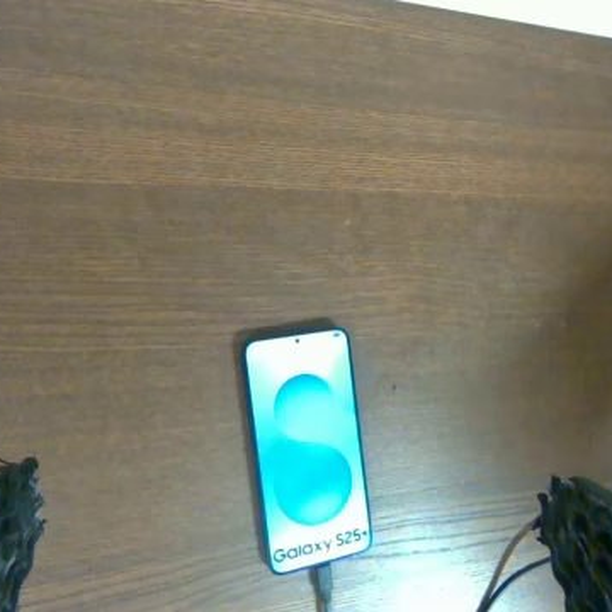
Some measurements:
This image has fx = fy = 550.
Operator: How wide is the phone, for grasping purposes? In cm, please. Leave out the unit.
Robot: 7.4
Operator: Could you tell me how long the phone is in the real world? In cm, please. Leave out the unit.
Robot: 15.5
